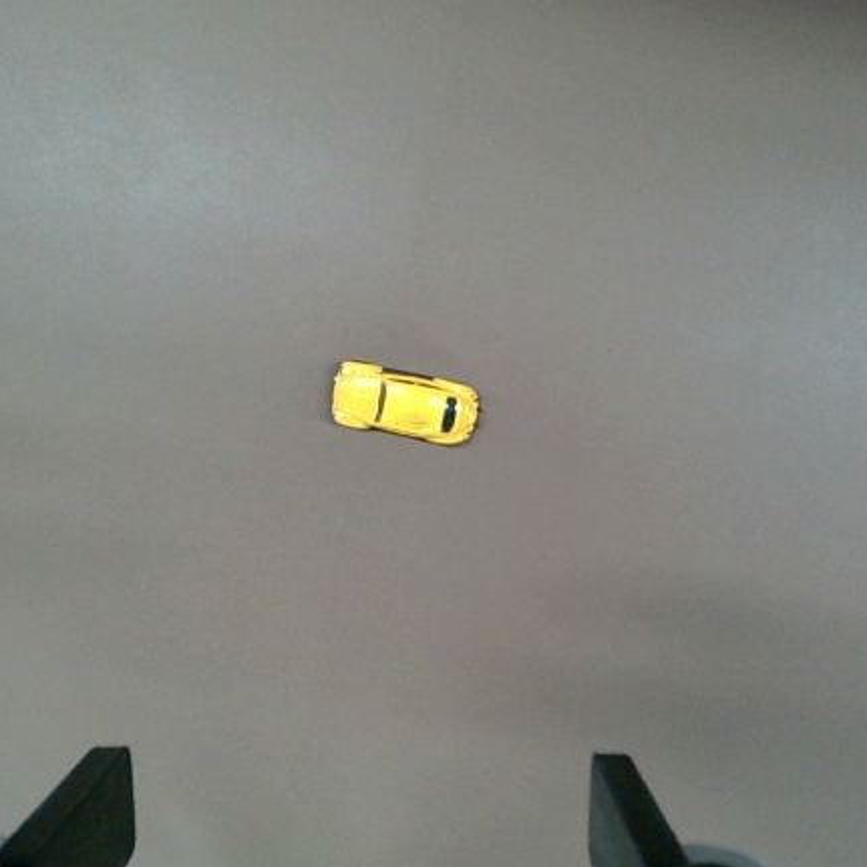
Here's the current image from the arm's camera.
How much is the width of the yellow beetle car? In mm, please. 44 mm.
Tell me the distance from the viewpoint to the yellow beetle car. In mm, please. 554 mm.
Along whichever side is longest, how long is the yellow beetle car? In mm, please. 105 mm.
